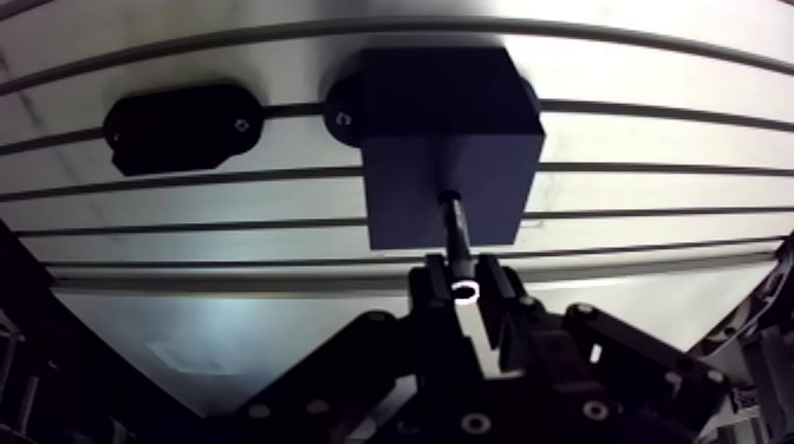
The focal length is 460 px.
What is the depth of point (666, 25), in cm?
19.1
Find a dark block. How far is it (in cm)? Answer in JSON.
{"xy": [453, 136], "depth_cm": 17.1}
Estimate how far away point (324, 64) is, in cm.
22.2
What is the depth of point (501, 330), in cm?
14.1
